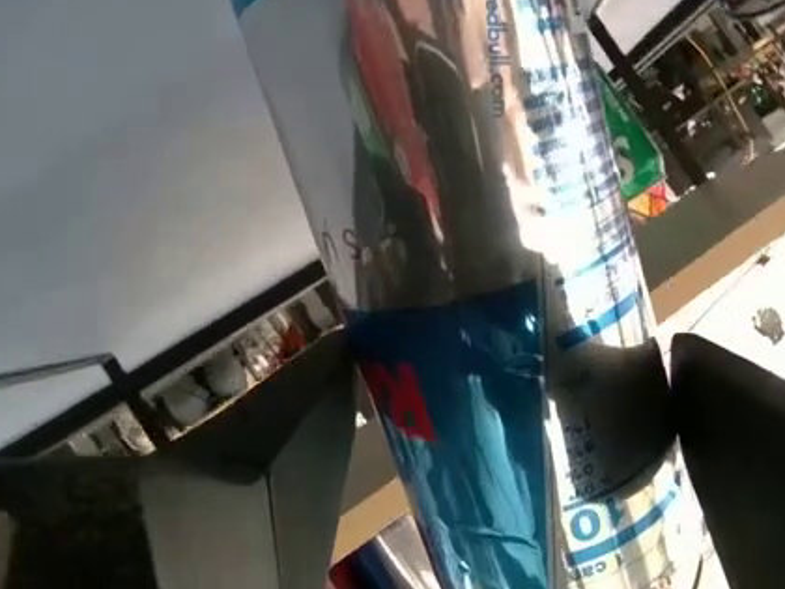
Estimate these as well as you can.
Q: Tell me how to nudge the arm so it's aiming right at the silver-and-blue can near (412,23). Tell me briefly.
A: Slide 1.7cm to the left and 5.7cm up.
